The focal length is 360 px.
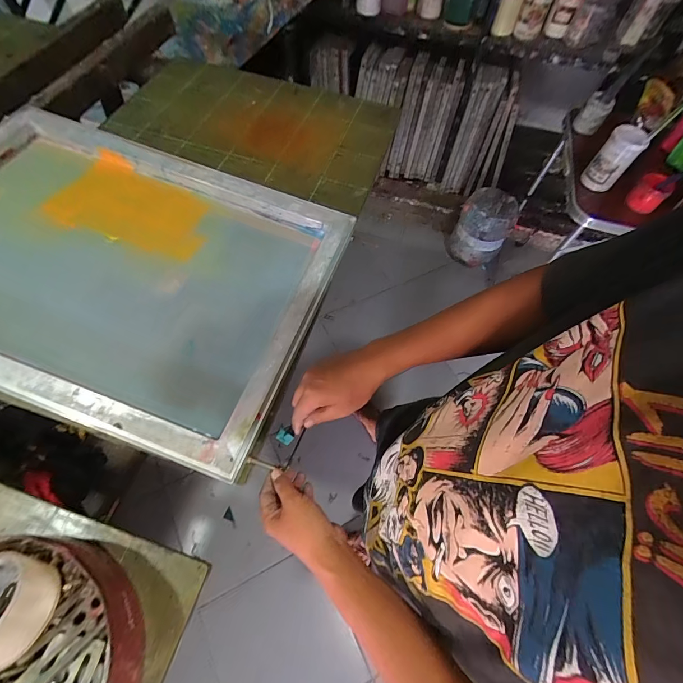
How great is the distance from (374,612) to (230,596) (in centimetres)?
106.8

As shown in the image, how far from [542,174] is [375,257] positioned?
772 mm

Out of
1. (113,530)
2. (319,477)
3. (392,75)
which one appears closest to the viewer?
(113,530)

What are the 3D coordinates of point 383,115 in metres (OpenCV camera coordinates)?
(0.094, -0.500, 0.807)

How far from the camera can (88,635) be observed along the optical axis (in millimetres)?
356

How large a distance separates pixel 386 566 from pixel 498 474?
211mm

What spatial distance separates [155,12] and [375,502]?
1.232m

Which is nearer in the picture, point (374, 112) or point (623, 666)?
point (623, 666)

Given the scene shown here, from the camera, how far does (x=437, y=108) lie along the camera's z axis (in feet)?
5.190

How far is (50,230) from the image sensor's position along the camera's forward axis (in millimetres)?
598

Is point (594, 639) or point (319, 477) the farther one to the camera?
point (319, 477)

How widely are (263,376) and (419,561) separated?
295 millimetres

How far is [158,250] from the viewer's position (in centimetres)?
63.1

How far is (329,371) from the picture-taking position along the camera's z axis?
17.23 inches

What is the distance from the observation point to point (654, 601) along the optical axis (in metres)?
0.164

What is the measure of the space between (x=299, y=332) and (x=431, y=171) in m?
1.687

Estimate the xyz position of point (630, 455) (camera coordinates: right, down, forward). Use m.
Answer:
(0.155, 0.061, 0.196)

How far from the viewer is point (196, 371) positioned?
543 millimetres

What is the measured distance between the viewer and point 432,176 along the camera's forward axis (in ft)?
6.321

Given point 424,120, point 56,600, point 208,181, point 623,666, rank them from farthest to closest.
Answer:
1. point 424,120
2. point 208,181
3. point 56,600
4. point 623,666

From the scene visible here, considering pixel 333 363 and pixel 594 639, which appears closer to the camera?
pixel 594 639

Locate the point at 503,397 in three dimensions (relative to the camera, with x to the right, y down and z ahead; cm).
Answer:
(13.4, 4.7, 30.1)

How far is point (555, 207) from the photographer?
1.782 m
